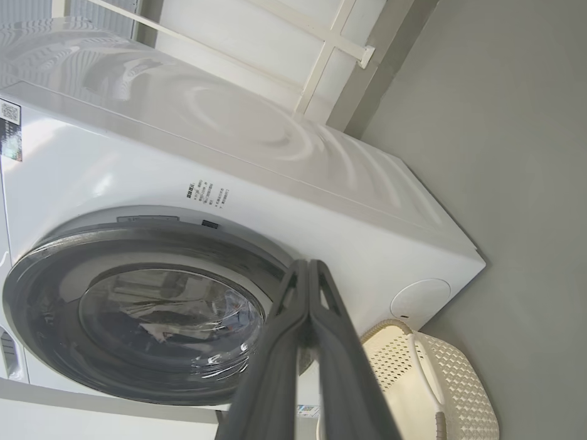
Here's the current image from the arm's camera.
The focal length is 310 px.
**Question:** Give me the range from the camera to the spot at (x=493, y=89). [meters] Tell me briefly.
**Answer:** Around 0.593 metres.

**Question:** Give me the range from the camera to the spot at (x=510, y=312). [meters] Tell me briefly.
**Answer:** Around 0.440 metres.

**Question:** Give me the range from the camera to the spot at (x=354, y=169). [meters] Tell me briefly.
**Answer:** Around 0.541 metres.

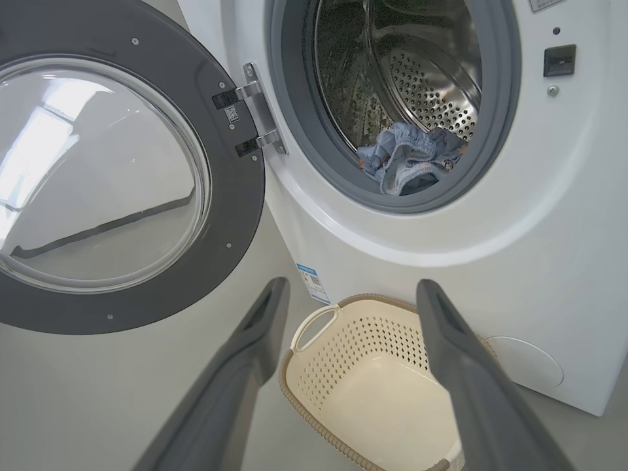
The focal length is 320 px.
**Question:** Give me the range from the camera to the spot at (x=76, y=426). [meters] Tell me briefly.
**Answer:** Around 0.669 metres.

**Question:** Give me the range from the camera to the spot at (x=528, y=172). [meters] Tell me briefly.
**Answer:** Around 0.284 metres.

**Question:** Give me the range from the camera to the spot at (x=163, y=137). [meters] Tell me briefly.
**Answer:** Around 0.426 metres.

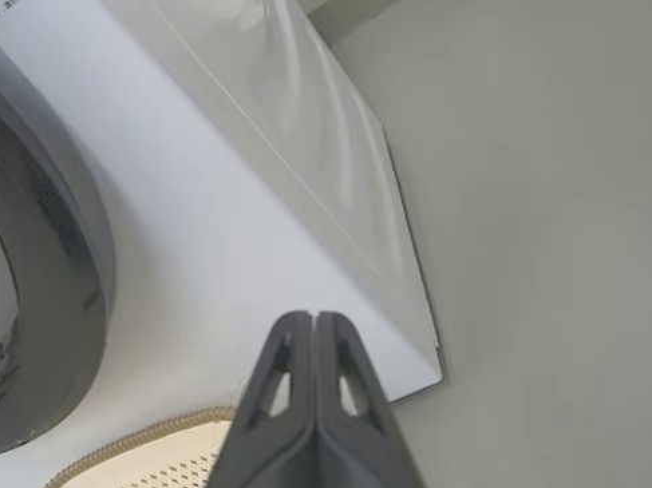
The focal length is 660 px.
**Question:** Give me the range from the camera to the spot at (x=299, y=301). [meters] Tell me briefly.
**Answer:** Around 0.466 metres.

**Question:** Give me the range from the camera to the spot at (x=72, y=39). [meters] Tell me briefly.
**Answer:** Around 0.332 metres.

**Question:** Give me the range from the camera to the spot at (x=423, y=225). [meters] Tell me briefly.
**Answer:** Around 0.708 metres.

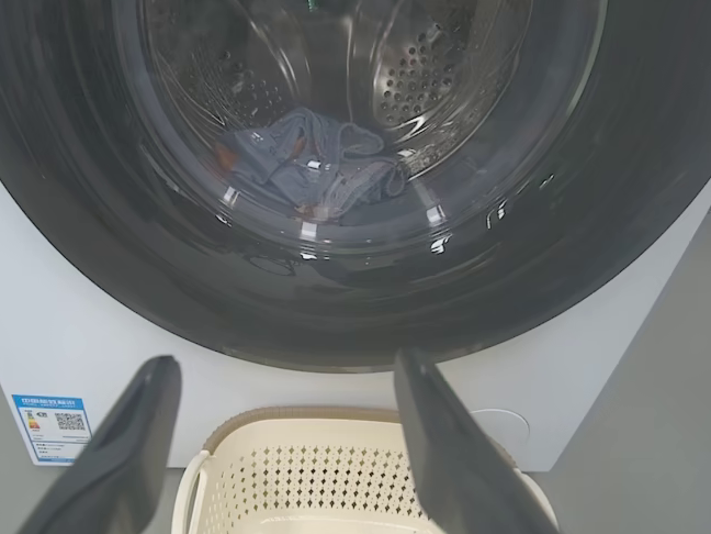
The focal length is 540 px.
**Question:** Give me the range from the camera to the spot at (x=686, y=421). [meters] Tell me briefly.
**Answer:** Around 0.726 metres.

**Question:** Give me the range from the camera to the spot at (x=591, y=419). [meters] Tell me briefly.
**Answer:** Around 0.704 metres.

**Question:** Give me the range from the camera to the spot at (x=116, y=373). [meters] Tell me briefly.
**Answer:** Around 0.463 metres.

